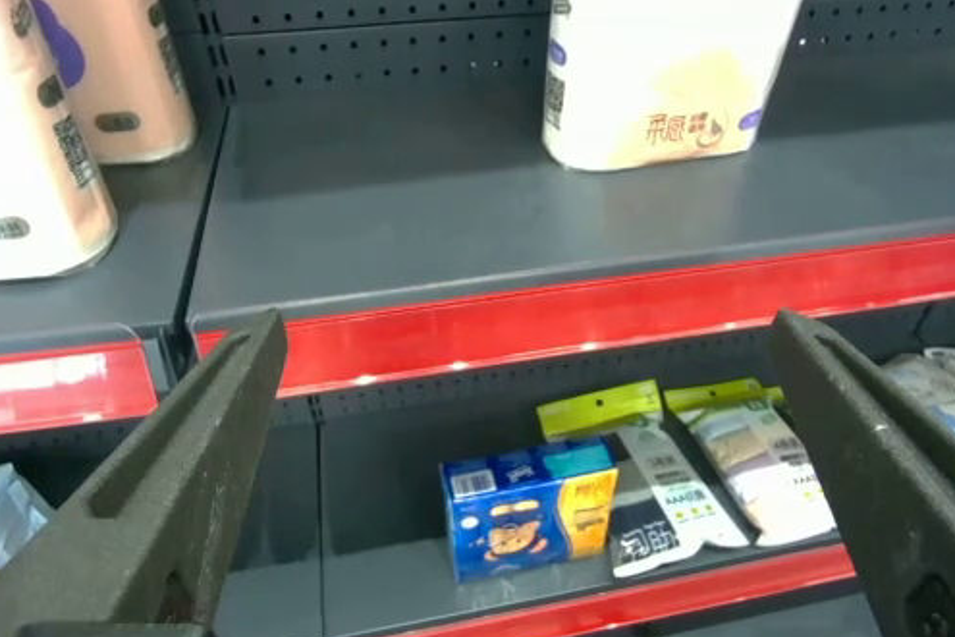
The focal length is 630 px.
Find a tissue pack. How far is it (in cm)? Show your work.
Pixel: (662, 76)
Edges: (545, 84), (772, 84)
Apparent size = 772 - 545 = 227 px
Real size ≈ 15.7 cm
Depth = focal length * real size / apparent size = 630 * 15.7 / 227 = 43.6 cm
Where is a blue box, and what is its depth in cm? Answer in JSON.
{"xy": [529, 514], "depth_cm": 59.9}
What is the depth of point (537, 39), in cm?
55.9
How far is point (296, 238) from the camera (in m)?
0.383
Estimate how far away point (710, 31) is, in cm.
38.6
